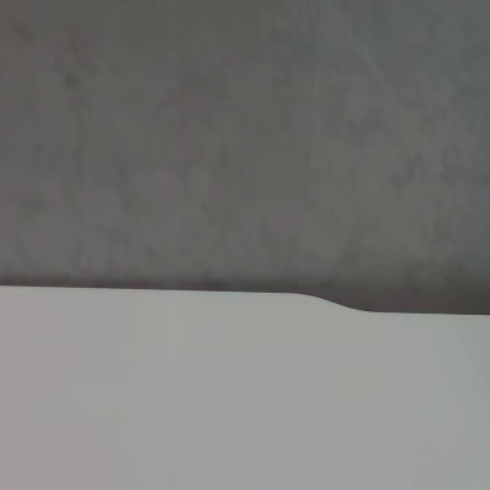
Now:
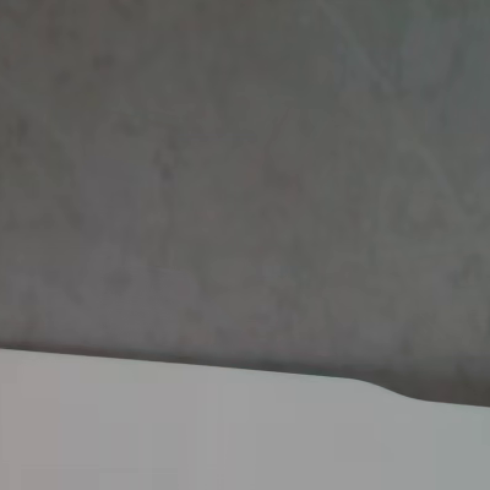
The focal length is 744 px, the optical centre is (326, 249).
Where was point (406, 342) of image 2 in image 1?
[350, 252]
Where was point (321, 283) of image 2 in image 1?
[255, 194]
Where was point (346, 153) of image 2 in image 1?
[270, 48]
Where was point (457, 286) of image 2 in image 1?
[402, 189]
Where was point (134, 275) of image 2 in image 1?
[47, 195]
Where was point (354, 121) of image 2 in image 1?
[277, 10]
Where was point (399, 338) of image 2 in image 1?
[343, 248]
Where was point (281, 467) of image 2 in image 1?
[215, 393]
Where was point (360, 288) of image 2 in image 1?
[298, 197]
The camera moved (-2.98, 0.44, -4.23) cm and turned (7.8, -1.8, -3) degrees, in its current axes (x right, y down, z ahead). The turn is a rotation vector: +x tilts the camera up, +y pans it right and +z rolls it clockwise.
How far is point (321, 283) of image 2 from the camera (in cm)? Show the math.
Same point in image 1: (255, 194)
Lens distortion: small
Corrected for the turn = (255, 194) rotated by (-7.8, 1.8, 3) degrees = (279, 292)
Parallax in x = 279 − 321 = -42 px
Pixels from centre = 279 − 326 = -47 px
Depth = (focal length × move right − pixels from centre × move ahead) / parallax = (744 × (-2.98) − (-47) × (-4.23)) / (-42) = (-2217.12 − 198.81) / (-42) = -2415.93 / (-42) = 57.5 cm
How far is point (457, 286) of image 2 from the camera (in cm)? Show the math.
Same point in image 1: (402, 189)
Lens distortion: small
Corrected for the turn = (402, 189) rotated by (-7.8, 1.8, 3) degrees = (426, 295)
Parallax in x = 426 − 457 = -31 px
Pixels from centre = 426 − 326 = 100 px
Depth = (focal length × move right − pixels from centre × move ahead) / parallax = (744 × (-2.98) − 100 × (-4.23)) / (-31) = (-2217.12 − (-423)) / (-31) = -1794.12 / (-31) = 57.9 cm
